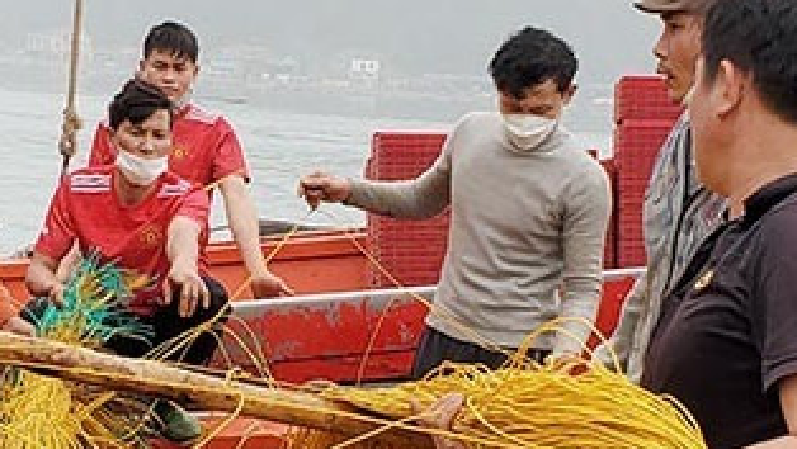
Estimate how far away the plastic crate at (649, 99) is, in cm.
811.7
